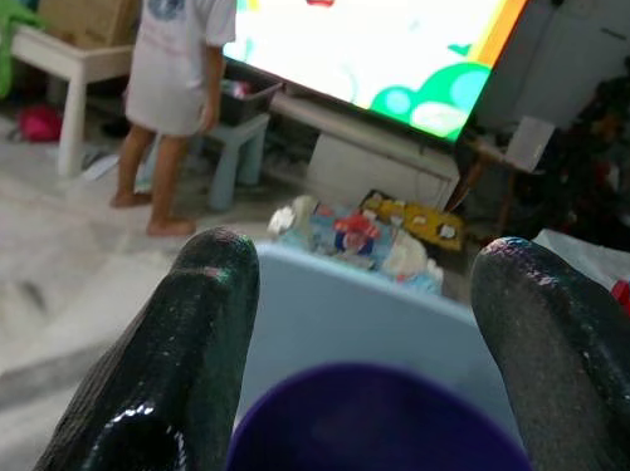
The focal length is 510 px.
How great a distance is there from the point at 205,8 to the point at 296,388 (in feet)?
3.594

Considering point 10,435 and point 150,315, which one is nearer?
point 150,315

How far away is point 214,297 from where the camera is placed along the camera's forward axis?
0.074 m

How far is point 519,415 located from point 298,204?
1344 millimetres

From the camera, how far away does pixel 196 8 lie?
1.260 meters

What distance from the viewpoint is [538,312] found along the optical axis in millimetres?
79

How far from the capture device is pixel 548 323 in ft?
0.248

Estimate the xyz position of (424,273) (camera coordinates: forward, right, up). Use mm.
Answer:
(1246, 264, -91)

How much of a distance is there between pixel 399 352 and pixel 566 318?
1.512ft

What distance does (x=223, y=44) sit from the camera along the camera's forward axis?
1.298 metres

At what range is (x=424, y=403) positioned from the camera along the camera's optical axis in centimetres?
48.4

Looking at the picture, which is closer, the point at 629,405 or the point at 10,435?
the point at 629,405

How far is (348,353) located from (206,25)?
1030mm

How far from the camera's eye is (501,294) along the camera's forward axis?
9.2 centimetres

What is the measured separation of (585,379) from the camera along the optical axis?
0.065 m

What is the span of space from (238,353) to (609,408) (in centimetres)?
5.0

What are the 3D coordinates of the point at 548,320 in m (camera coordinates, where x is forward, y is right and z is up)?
(0.076, 0.035, -0.013)

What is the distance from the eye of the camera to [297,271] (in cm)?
50.4

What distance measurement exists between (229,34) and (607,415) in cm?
135.6

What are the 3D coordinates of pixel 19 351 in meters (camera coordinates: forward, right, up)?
(1.095, -0.612, -0.239)
